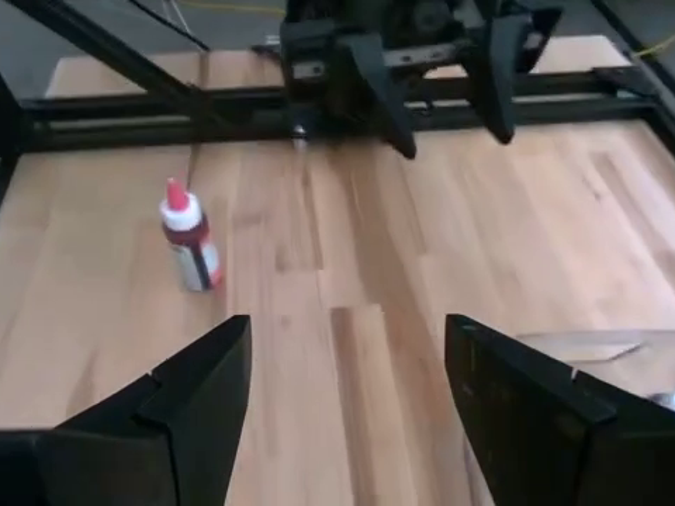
1. Q: distance between the spot at <124, 328> and the spot at <550, 465>? Use meters. Number only.
0.362
2. What depth would a depth sensor at the camera report for the spot at <477, 170>? Use meters. Number only.
0.498
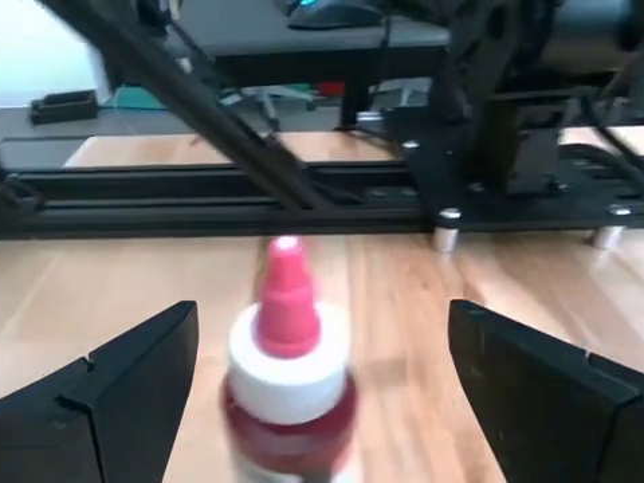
3. Q: distance between the spot at <218, 124> and the spot at <279, 309>? Use meters. Number only.
0.185
4. What depth would a depth sensor at the camera report for the spot at <211, 140>? Use meters. Number only.
0.250
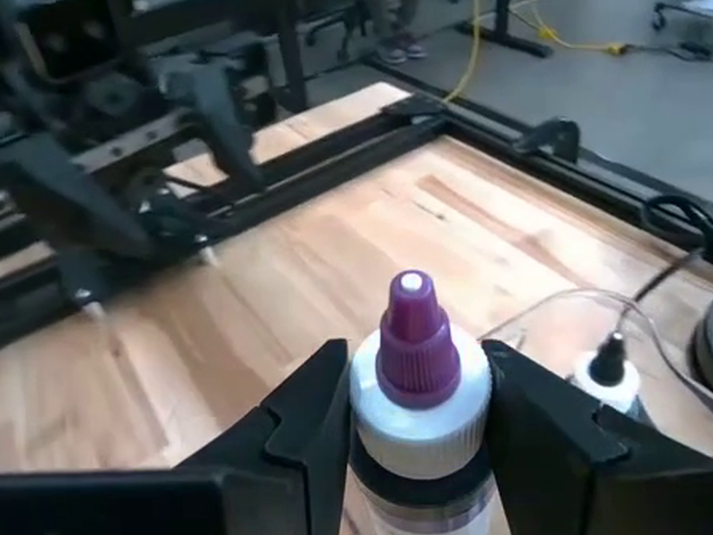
5. Q: distance between the spot at <311, 131> and the spot at <61, 464>? Use meters. Number only.
0.458
6. What depth would a depth sensor at the camera report for the spot at <524, 511>? Use meters. Number only.
0.078
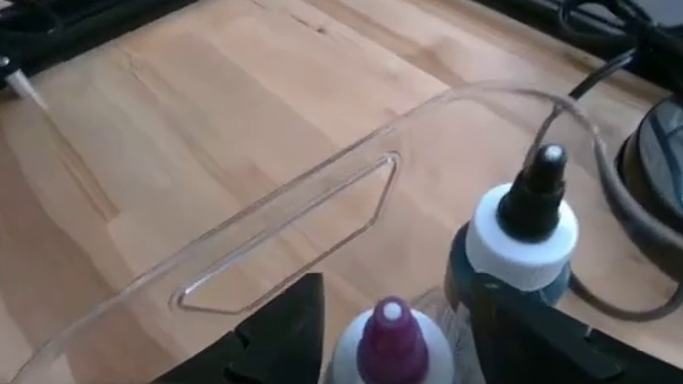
7. Q: distance between the spot at <36, 3> and the spot at <473, 86>? Use meters. Number only.
0.341
8. What depth would a depth sensor at the camera report for the spot at <599, 11>? Use meters. Number only.
0.299
